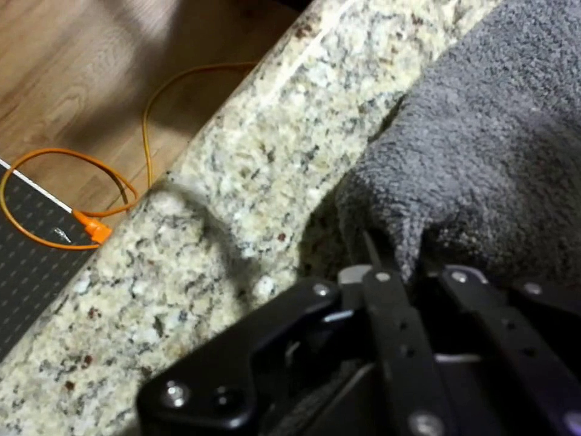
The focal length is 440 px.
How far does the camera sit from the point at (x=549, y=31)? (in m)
About 0.195 metres
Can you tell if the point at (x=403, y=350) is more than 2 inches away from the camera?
Yes
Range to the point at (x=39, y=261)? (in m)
About 0.964 metres
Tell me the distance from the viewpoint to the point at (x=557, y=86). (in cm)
About 19.2 centimetres
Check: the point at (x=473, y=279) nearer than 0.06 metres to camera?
No
